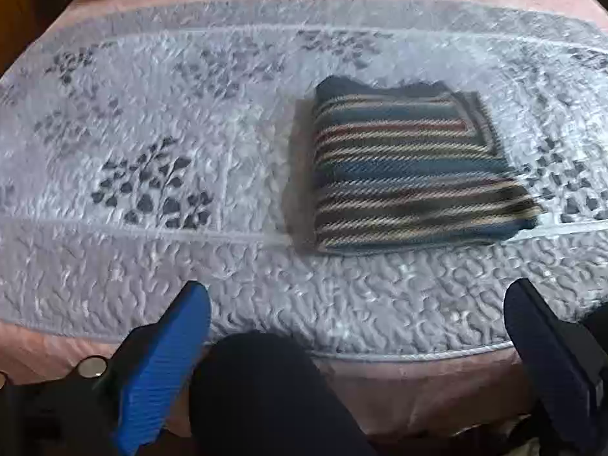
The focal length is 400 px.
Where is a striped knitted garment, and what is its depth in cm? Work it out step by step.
Pixel: (409, 165)
Edges: (313, 165), (507, 163)
Apparent size = √((507 − 313)² + (165 − 163)²) = 194 px
Real size ≈ 24.7 cm
Distance from the camera = focal length × real size ÷ apparent size = 400 × 24.7 ÷ 194 = 50.9 cm
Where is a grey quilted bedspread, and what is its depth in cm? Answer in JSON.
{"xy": [138, 156], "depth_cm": 51.7}
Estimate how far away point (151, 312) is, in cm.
36.8
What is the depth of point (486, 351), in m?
0.382
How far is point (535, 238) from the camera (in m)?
0.472
